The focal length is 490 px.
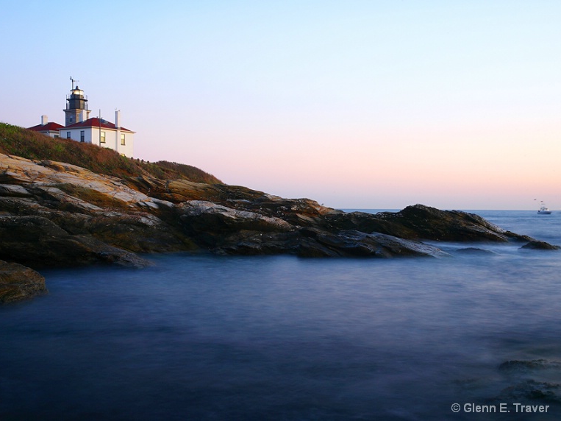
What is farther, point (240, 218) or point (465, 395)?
point (240, 218)

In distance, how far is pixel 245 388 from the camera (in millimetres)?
6461

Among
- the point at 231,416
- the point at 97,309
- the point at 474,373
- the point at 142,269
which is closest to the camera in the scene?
the point at 231,416

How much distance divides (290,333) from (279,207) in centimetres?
1876

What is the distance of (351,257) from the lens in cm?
2130

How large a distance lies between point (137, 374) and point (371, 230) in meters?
22.1

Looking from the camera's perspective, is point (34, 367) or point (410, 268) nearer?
point (34, 367)

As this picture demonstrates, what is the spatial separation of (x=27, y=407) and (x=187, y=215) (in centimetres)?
1736

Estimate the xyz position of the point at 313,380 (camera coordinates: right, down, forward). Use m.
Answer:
(0.46, 2.34, 6.77)

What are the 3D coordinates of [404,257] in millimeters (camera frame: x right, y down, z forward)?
(5356, 2057, 21253)

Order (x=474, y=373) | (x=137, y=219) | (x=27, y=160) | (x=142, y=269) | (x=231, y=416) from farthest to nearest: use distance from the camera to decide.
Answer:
(x=27, y=160), (x=137, y=219), (x=142, y=269), (x=474, y=373), (x=231, y=416)

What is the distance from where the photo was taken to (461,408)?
5849 millimetres

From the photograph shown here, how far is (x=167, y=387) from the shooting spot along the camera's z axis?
6415 millimetres

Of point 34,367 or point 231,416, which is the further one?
point 34,367

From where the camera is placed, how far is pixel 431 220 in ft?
94.4

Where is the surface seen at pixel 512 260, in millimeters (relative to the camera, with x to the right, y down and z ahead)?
(10225, 2225, 21603)

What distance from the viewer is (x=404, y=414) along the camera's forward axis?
18.8ft

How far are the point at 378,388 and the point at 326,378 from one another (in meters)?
0.74

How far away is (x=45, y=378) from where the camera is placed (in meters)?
6.66

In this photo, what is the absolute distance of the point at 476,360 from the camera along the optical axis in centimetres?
774

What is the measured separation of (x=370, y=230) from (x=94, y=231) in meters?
15.0

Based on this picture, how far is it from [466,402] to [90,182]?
21.0m

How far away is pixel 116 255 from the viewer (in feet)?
54.3
